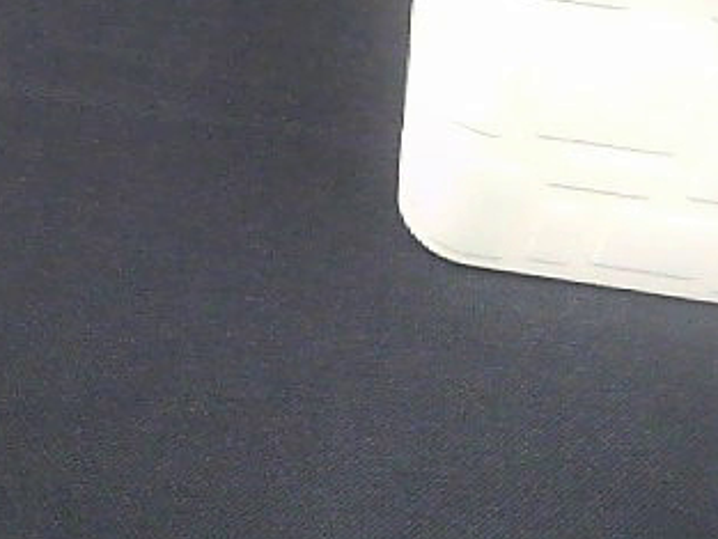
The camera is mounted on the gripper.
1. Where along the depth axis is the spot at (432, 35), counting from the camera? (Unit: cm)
36.9 cm
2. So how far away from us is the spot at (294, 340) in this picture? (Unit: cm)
42.1 cm
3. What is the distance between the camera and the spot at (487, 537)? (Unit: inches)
14.9 in
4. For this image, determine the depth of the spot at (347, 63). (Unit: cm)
51.6 cm
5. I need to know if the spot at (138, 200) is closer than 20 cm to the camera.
No
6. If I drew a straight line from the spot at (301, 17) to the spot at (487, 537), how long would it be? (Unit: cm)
26.5 cm
